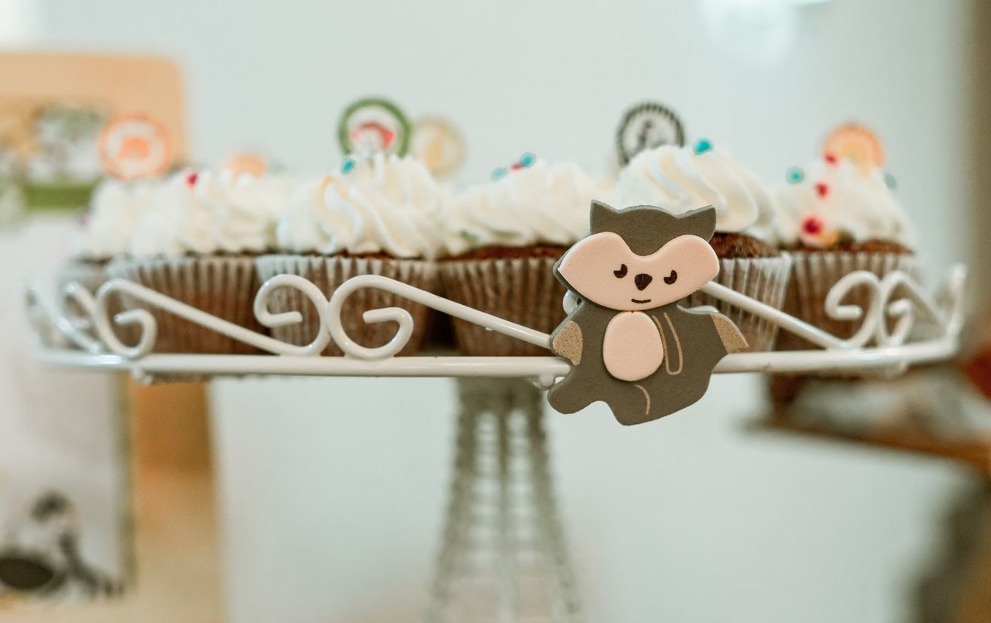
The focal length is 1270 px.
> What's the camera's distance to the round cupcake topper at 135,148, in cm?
57.9 cm
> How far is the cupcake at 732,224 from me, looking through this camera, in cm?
48.1 cm
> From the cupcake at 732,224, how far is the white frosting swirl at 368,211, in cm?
13.8 cm
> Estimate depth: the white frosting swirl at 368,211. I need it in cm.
48.4 cm
